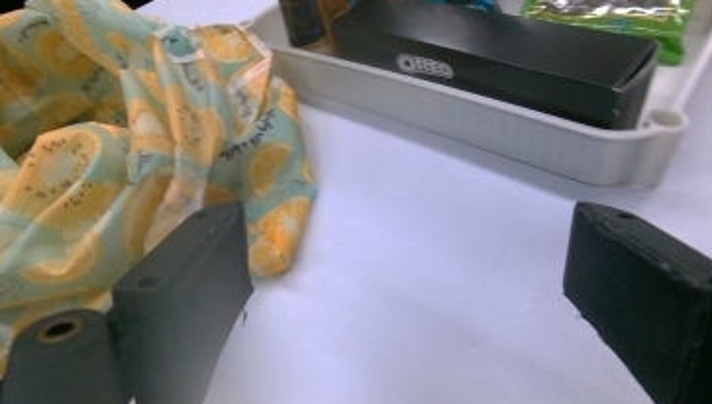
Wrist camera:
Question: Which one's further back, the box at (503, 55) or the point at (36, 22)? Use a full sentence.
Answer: As for the box at (503, 55) and the point at (36, 22), the farther away is the point at (36, 22).

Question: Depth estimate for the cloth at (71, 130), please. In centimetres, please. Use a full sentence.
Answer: Relative to the camera, the cloth at (71, 130) sits at a depth of 20.2 centimetres.

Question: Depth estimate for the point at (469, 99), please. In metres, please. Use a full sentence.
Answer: The camera is separated from the point at (469, 99) by 0.231 metres.

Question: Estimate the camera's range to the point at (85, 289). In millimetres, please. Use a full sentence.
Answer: The distance from the camera to the point at (85, 289) is 192 millimetres.

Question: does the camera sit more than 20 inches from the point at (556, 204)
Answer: no

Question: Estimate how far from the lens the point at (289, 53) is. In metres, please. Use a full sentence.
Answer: The point at (289, 53) appears at a camera distance of 0.304 metres.

